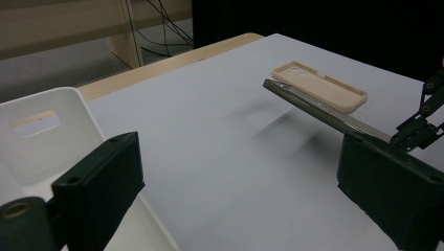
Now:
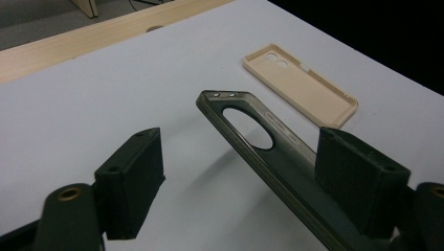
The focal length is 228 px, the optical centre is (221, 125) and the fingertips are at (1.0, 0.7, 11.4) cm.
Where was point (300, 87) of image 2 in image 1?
[318, 87]
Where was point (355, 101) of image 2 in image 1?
[365, 93]
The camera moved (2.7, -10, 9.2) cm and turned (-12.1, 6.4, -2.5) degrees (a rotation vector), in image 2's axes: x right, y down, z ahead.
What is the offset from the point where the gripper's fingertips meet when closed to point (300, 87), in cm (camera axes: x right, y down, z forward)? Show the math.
Same point in image 1: (318, 87)
Lens distortion: small
Corrected for the turn = (318, 87) rotated by (12.1, -6.4, 2.5) degrees = (296, 42)
Disparity in y = 42 - 87 = -45 px
Pixels from centre = 42 - 125 = -83 px
Depth = (focal length × move down - pixels from centre × move ahead) / disparity = (228 × (-10) - (-83) × 9.2) / (-45) = (-2280 - (-763.6)) / (-45) = -1516.4 / (-45) = 33.7 cm
Right of the camera = (x - centre x) × depth / focal length = (300 - 221) × 33.7 / 228 = 11.7 cm
Down from the camera = (y - centre y) × depth / focal length = (87 - 125) × 33.7 / 228 = -5.6 cm
Offset = (right, down, depth) - fingertips = (11.7, -5.6, 33.7) - (1.0, 0.7, 11.4) = (10.7, -6.3, 22.3) cm
If I closed now, would that point be between the fingertips? no
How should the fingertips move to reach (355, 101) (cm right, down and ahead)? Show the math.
Same point in image 1: (365, 93)
Lens distortion: small
Corrected for the turn = (365, 93) rotated by (12.1, -6.4, 2.5) degrees = (340, 51)
Disparity in y = 51 - 101 = -50 px
Pixels from centre = 51 - 125 = -74 px
Depth = (focal length × move down - pixels from centre × move ahead) / disparity = (228 × (-10) - (-74) × 9.2) / (-50) = (-2280 - (-680.8)) / (-50) = -1599.2 / (-50) = 32.0 cm
Right of the camera = (x - centre x) × depth / focal length = (355 - 221) × 32.0 / 228 = 18.8 cm
Down from the camera = (y - centre y) × depth / focal length = (101 - 125) × 32.0 / 228 = -3.4 cm
Offset = (right, down, depth) - fingertips = (18.8, -3.4, 32.0) - (1.0, 0.7, 11.4) = (17.8, -4.1, 20.6) cm
If I closed now, would that point be between the fingertips? no
